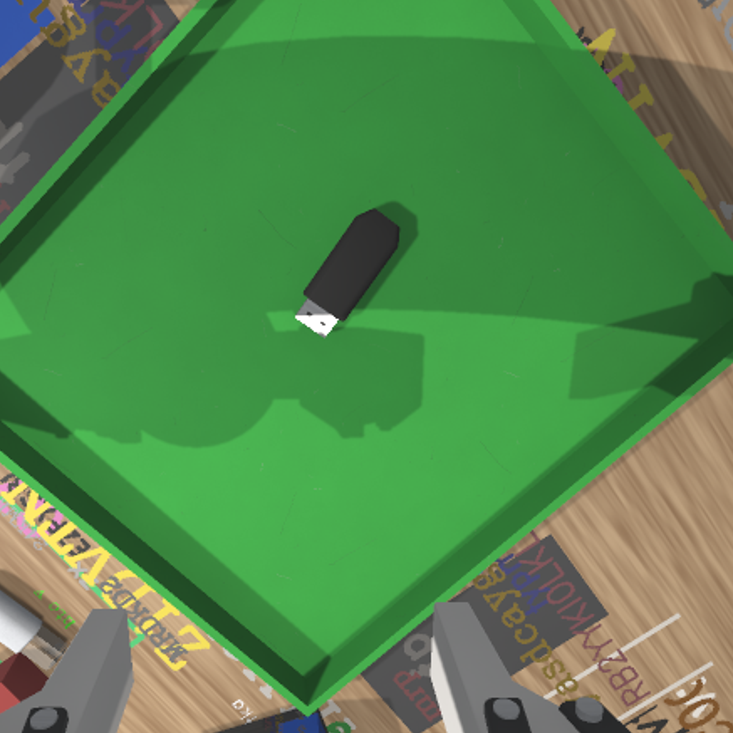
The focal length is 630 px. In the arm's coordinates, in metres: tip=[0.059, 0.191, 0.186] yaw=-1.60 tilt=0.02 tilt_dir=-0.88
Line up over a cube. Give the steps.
Cube: pixel (5, 686)
Where the gripper would land: (282, 463)
Gap right in the picture: about -0.117 m
Gap up in the picture: about -0.090 m
Picture right, in the arm's axes = (cos(yaw), sin(yaw)) = (cos(-1.60), sin(-1.60)) = (-0.029, -1.000)
Picture up, in the arm's axes = (-sin(yaw), cos(yaw)) = (1.000, -0.029)
Move = gap right * picture right + gap up * picture up = -0.117 * (-0.029, -1.000) + (-0.090) * (1.000, -0.029) = (-0.087, 0.120) m
New position = tip + move = (0.059, 0.191) + (-0.087, 0.120) = (-0.028, 0.311) m
Length of the move = sqrt((-0.087)^2 + 0.120^2) = 0.148 m
Lined up to begin with (within 0.02 m)? 0.148 >= 0.02, so no
